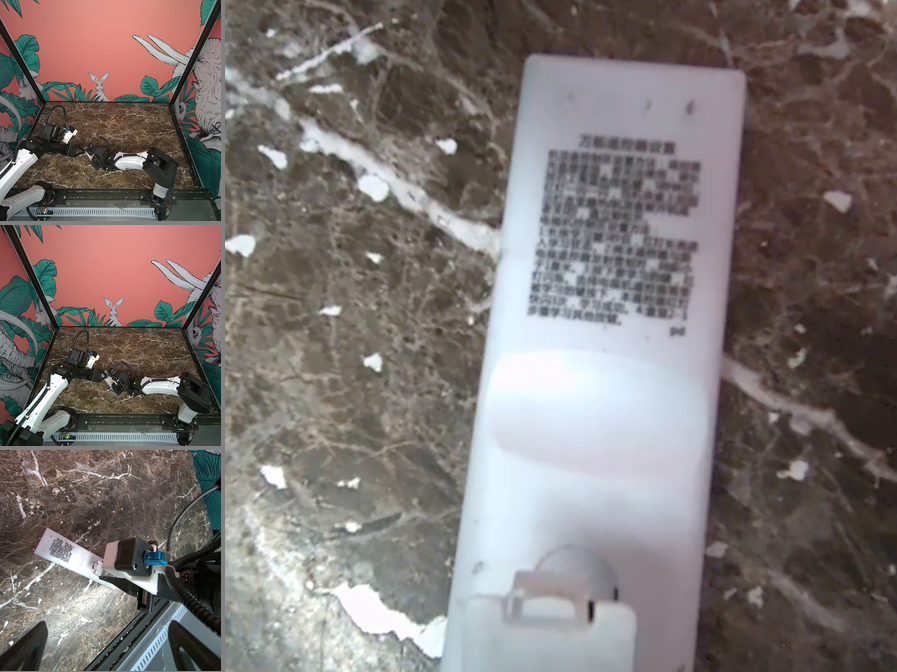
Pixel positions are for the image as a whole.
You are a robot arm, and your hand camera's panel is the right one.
Input: camera distance: the point at 583,360 less than the small white cover at 547,663? Yes or no?
Output: no
Input: Along the viewing direction, how far away is the remote control at 615,251, in centimetres? Tell me briefly.
Output: Around 12.3 cm.
Input: How much is the distance from the point at 553,85 to the small white cover at 547,663, in centimetres? Tell me briefly.
Output: About 10.7 cm apart.
Input: what is distance of the point at 628,132 to the camera
Measure in centimetres. Tell me briefly.
Output: It's roughly 13.0 cm from the lens.
Input: Depth estimate for the point at 553,85, please. Measure in centimetres. Tell me briefly.
Output: Around 13.3 cm.
Input: What is the direct line distance between the point at 583,360 and the remote control at 615,251, in centimetres? Tell me briefly.
Output: Looks like 2.2 cm.
